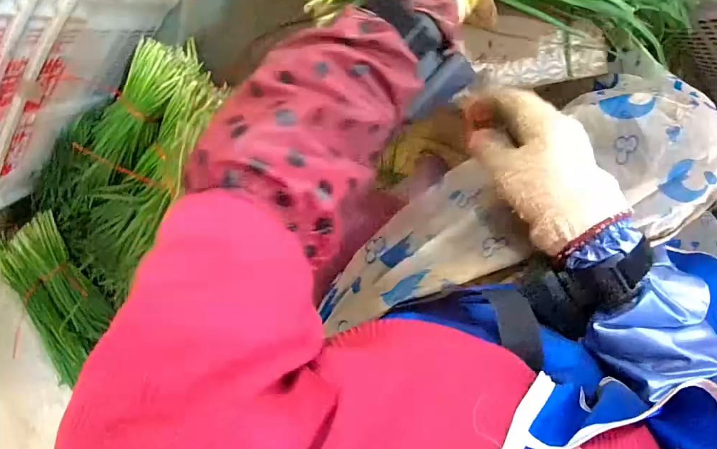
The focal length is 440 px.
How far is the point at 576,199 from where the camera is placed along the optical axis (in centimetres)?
27.4

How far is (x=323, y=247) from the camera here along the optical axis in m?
0.256

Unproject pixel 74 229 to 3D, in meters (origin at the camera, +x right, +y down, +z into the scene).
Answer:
(-0.633, 0.033, 0.821)

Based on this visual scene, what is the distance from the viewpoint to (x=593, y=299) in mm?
277

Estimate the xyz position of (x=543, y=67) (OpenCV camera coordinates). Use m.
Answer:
(0.215, -0.185, 0.461)

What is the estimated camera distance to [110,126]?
73.7 centimetres

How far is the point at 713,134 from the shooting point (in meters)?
0.287

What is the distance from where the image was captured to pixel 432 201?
42.9cm

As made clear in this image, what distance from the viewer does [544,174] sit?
0.903ft

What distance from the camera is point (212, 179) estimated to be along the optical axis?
23.3cm

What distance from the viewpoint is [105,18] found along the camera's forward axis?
0.667 metres
